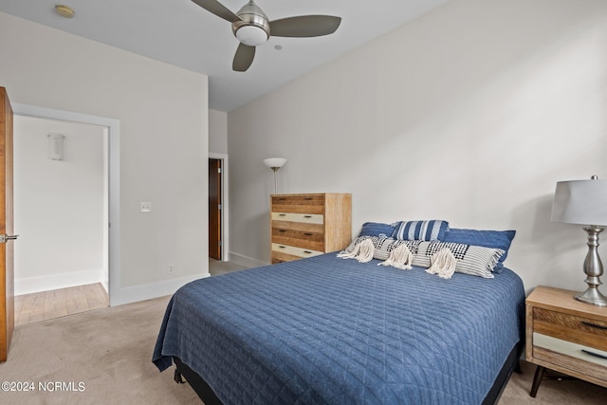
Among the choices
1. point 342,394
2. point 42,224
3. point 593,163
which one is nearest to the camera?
point 342,394

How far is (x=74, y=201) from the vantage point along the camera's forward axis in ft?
13.2

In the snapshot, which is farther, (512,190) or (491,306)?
(512,190)

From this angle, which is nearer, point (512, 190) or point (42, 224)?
point (512, 190)

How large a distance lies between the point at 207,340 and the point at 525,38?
2.91 m

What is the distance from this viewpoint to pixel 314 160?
3.77m

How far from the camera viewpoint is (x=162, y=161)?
3570 millimetres

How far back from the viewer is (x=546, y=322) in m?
1.60

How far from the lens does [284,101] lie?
4.21 m

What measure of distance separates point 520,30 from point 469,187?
3.97 ft

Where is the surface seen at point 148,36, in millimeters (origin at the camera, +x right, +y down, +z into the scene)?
(-1657, -1773, 2961)

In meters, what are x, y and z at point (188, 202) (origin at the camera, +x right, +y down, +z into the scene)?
(-1.58, 0.00, 3.81)

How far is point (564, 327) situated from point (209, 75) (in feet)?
14.5

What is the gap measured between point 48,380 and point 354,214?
286 centimetres

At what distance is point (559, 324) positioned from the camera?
156cm

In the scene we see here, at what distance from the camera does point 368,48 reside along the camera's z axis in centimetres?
308

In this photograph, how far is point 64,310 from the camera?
119 inches

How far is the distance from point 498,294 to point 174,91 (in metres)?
4.03

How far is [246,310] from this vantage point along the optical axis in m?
1.31

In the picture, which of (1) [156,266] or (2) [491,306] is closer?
(2) [491,306]

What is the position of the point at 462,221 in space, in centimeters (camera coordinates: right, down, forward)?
(136, 16, 238)

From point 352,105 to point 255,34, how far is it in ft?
5.47

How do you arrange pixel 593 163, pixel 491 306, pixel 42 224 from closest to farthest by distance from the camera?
pixel 491 306
pixel 593 163
pixel 42 224
